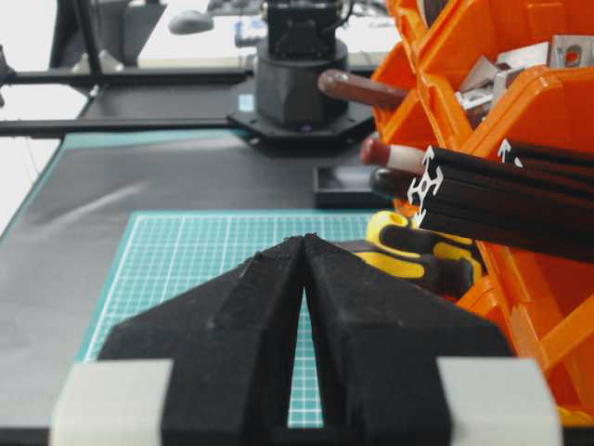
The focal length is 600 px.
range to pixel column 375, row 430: 7 cm
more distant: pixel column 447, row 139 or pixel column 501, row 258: pixel column 447, row 139
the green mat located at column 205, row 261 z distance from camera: 56 cm
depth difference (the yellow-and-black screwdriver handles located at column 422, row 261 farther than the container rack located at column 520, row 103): 8 cm
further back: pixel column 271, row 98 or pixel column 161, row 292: pixel column 271, row 98
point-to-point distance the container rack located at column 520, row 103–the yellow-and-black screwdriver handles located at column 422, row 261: 10 cm
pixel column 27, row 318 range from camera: 51 cm
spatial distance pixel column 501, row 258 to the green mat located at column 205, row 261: 39 cm
